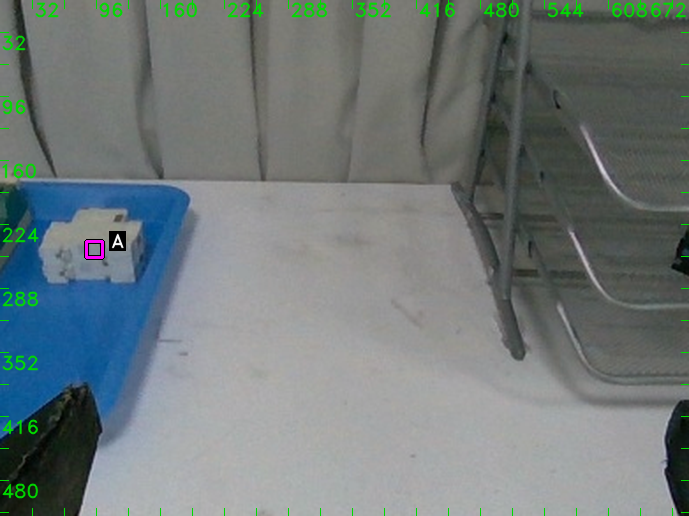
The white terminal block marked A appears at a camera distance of 58 cm.
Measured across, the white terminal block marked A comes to 8 cm.
